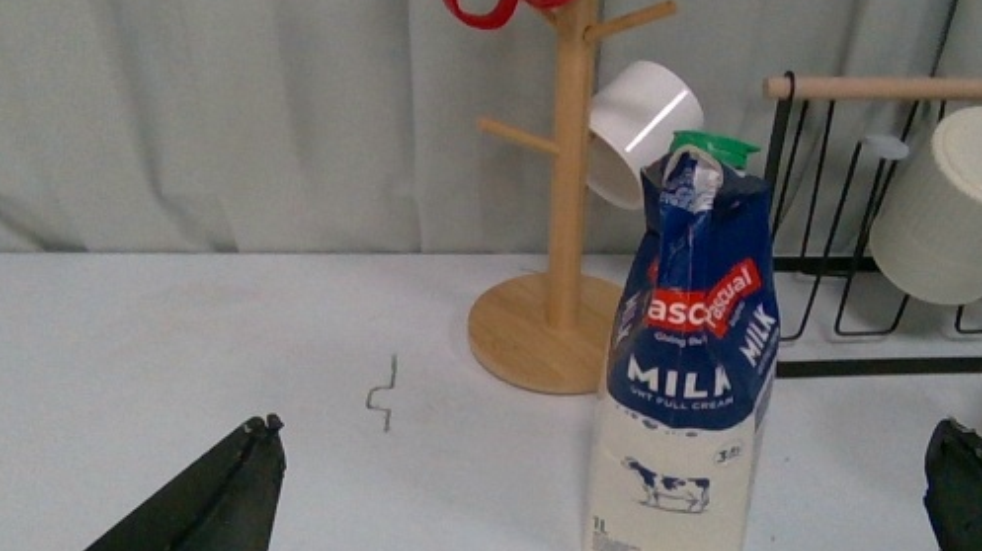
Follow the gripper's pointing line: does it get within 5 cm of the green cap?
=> no
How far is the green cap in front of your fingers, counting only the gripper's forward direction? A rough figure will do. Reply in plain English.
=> Along the gripper's pointing direction, the green cap lies ahead of the fingertips by 21 cm.
